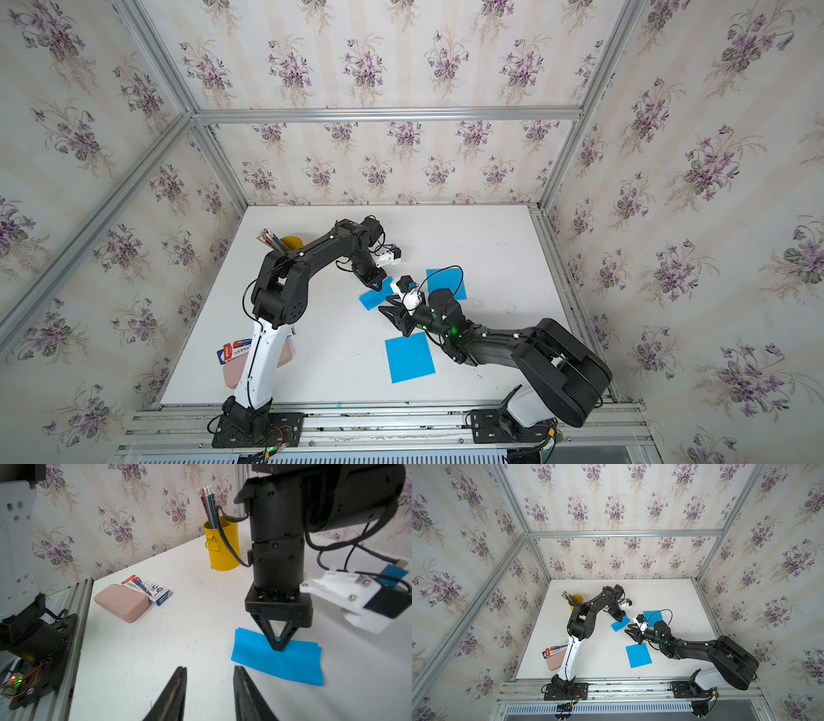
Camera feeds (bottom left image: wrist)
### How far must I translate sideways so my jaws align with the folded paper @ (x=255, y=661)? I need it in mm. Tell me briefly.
It comes to 74 millimeters to the right.

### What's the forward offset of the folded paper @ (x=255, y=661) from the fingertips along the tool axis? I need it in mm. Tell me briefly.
I'd say 93 millimeters.

